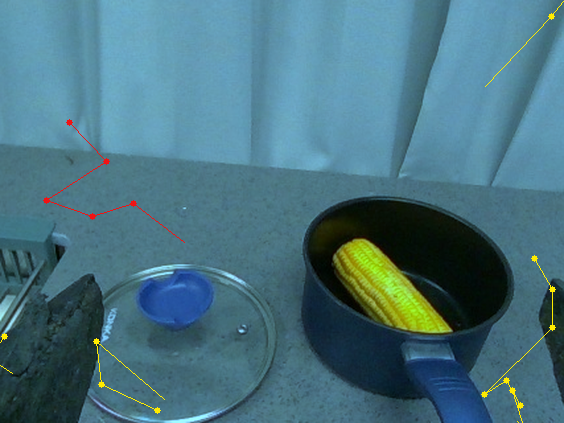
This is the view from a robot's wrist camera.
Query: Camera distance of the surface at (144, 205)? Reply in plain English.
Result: That's 62.0 cm.
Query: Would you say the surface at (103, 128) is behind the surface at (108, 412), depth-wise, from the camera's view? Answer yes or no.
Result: Yes
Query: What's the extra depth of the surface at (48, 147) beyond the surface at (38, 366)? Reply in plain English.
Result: 64.1 cm, approximately.
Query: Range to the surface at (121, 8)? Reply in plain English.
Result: Roughly 60.0 cm.
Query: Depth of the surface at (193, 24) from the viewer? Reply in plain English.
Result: 60.3 cm, roughly.
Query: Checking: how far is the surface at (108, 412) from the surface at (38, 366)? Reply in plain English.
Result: About 35.8 cm, straight-line.
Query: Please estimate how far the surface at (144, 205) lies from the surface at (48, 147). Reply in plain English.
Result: It's about 20.3 cm.
